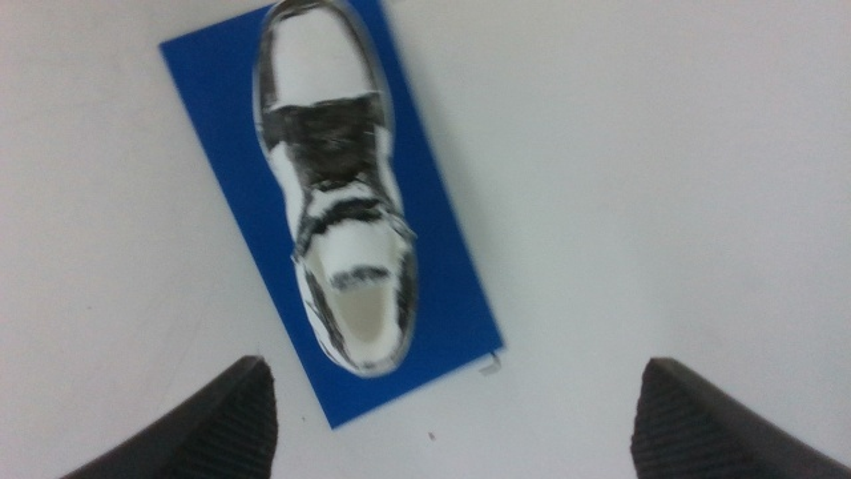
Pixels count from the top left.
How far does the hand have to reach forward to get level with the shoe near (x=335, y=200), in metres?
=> About 0.102 metres along the axis.
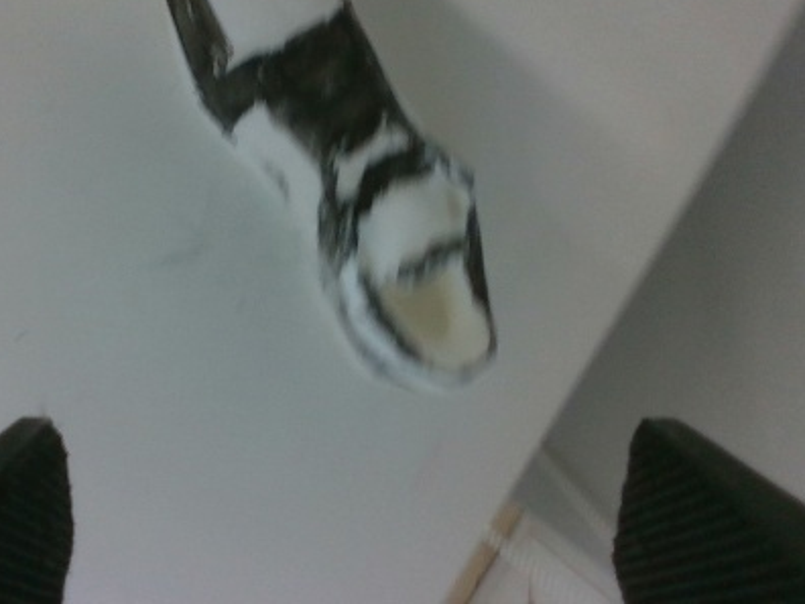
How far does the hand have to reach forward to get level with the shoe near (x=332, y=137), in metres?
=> About 0.140 metres along the axis.
